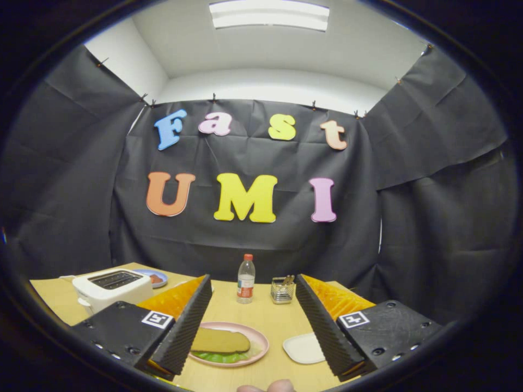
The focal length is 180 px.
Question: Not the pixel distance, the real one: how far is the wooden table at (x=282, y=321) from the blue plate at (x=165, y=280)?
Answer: Close to 533 millimeters.

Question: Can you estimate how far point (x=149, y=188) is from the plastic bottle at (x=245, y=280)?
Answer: About 877 millimeters apart.

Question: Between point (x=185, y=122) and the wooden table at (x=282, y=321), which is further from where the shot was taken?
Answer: Point (x=185, y=122) is the farther one.

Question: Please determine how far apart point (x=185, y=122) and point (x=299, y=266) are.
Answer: Close to 1386 millimeters.

